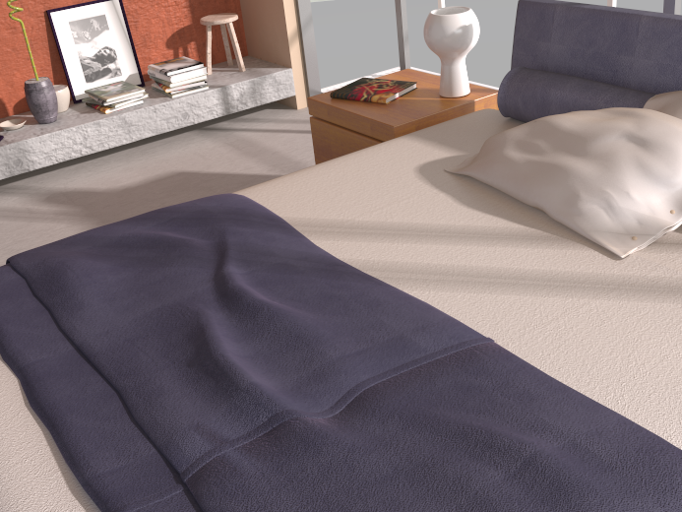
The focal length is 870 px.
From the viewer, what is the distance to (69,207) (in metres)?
4.50

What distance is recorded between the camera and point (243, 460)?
1.59 meters

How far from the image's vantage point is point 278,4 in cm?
538

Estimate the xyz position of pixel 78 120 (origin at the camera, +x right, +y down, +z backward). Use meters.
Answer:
(-1.49, -0.77, -4.94)

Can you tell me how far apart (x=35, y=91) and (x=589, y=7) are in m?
3.13

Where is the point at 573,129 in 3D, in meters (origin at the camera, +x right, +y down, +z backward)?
(0.67, -0.37, -2.53)

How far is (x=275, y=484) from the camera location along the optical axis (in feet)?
4.99

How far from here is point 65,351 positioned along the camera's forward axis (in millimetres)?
2049

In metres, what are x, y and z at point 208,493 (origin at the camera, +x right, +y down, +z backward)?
(-0.23, 0.41, -1.52)

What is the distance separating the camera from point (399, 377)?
1.78 metres

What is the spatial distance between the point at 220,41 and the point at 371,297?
13.4 feet

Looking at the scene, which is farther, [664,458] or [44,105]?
[44,105]

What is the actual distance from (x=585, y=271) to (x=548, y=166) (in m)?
0.44

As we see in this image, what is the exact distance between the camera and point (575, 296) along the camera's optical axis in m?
2.04

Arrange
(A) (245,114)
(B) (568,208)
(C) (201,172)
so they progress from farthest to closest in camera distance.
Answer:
1. (A) (245,114)
2. (C) (201,172)
3. (B) (568,208)

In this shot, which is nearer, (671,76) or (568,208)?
(568,208)

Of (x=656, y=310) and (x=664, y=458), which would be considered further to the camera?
(x=656, y=310)

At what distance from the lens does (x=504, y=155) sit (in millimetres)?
2628

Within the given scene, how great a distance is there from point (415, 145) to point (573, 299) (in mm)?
1206

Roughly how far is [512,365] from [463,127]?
62.1 inches

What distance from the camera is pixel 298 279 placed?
2214 mm

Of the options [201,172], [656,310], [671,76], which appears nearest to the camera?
[656,310]

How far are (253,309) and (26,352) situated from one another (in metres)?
0.54
